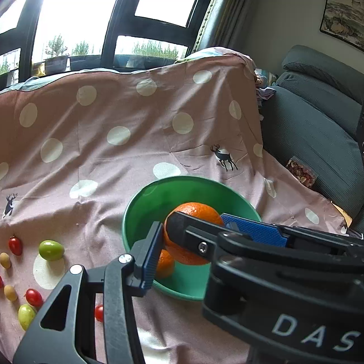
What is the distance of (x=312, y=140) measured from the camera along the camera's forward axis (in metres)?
0.514

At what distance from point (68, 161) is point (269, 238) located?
0.415 metres

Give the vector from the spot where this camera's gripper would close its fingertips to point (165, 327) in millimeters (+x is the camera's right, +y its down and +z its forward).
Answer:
(-37, 152, 33)

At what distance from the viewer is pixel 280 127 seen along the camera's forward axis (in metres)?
0.591

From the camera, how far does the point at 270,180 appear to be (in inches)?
19.35

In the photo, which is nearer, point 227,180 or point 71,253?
point 71,253

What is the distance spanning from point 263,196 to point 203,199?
20.1cm

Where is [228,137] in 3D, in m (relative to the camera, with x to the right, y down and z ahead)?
(0.149, -0.146, 0.530)

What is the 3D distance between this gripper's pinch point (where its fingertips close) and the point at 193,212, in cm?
2.0

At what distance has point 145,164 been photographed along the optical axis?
420 mm

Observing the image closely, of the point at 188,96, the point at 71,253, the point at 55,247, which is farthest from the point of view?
the point at 188,96

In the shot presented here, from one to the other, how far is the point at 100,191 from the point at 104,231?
0.365 ft

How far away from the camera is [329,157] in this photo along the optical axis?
46.6 centimetres

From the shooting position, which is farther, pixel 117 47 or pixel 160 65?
pixel 160 65

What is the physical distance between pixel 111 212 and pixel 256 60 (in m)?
1.297

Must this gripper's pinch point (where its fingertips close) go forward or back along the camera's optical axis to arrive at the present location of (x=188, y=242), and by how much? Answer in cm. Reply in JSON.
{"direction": "back", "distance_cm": 5.1}

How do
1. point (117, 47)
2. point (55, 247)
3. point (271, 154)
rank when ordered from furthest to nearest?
point (117, 47), point (271, 154), point (55, 247)

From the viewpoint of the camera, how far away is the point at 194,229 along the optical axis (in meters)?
0.082

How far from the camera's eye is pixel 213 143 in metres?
0.520

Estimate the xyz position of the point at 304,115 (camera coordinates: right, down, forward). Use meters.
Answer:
(0.518, -0.290, 0.557)

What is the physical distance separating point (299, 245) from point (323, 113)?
31.31 inches

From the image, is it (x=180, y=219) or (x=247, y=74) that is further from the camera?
(x=247, y=74)

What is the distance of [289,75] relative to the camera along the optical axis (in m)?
0.673

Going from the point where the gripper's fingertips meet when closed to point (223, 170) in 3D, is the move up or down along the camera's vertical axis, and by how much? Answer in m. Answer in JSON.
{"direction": "up", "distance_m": 0.070}

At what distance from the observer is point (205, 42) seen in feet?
2.798

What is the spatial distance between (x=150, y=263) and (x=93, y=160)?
14.67 inches

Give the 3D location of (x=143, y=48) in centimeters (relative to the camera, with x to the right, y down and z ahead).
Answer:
(-30.9, -97.0, 95.6)
